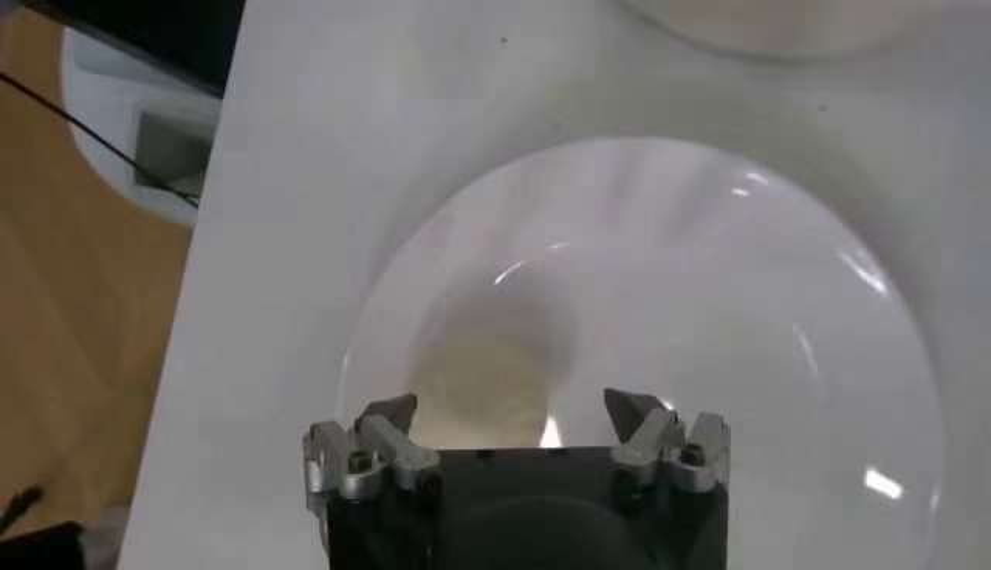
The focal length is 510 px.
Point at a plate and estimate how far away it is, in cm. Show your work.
Location: (635, 265)
Edges: (412, 238), (941, 442)
Size in pixels = sqrt((941 - 412)**2 + (442 - 238)**2) = 567 px
Physical size ~ 29.8 cm
Distance = focal length * physical size / size in pixels = 510 * 29.8 / 567 = 26.8 cm
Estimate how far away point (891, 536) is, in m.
0.273
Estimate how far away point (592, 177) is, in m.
0.274
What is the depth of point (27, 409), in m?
1.094
